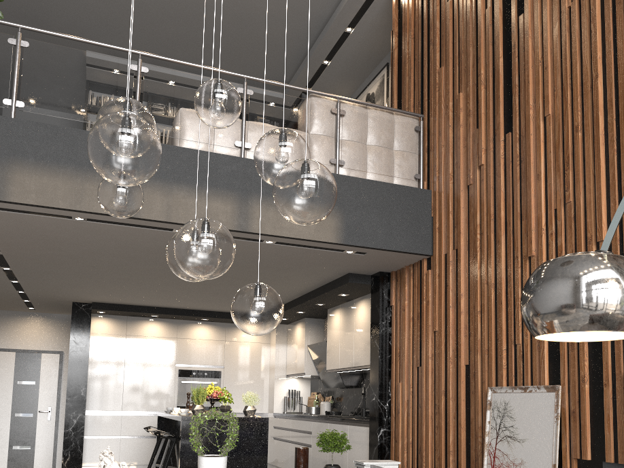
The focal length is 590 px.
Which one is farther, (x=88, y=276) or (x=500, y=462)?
(x=88, y=276)

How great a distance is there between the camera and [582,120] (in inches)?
154

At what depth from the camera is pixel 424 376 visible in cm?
515

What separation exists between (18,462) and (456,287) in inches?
293

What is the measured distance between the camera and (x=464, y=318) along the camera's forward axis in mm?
4737

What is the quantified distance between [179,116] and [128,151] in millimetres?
3057

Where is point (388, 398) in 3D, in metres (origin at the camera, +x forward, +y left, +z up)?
(5.69, -0.76, -1.61)

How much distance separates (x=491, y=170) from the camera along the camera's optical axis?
185 inches

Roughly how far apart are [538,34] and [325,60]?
4185 mm

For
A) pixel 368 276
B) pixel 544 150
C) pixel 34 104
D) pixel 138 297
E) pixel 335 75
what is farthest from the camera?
pixel 335 75

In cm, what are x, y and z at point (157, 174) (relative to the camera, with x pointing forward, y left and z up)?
(466, 116, 44)

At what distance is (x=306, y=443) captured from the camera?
7421mm

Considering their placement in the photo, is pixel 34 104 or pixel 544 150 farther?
pixel 34 104

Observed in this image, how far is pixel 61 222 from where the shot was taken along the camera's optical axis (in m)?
4.69

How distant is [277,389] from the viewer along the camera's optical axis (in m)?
9.01

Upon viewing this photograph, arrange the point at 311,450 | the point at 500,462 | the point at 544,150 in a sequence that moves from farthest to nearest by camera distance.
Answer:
the point at 311,450, the point at 544,150, the point at 500,462

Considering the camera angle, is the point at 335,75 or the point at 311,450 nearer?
the point at 311,450

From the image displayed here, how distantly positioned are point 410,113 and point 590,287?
449cm

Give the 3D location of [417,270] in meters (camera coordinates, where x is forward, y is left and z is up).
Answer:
(5.58, -0.99, -0.34)

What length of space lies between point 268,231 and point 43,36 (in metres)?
5.30

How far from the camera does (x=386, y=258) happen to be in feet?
18.0

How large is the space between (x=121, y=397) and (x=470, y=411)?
18.9 ft

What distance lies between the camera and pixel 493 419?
411 centimetres
